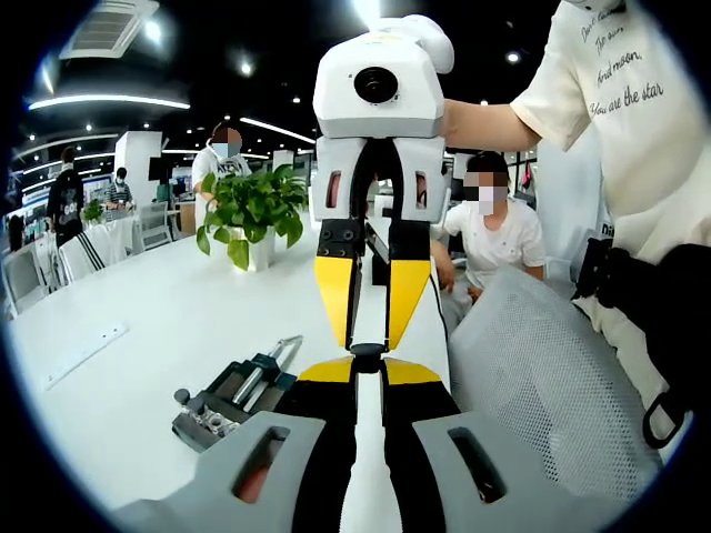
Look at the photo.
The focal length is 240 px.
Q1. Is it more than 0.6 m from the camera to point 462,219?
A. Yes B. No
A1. A

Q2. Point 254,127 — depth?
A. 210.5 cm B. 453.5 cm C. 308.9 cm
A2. B

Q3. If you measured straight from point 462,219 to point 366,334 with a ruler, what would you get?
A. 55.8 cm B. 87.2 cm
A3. B

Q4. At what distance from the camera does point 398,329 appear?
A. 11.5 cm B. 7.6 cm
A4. A

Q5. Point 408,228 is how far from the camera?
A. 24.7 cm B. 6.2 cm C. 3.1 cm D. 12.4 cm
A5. D

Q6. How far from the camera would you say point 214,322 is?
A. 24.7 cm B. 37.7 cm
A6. B

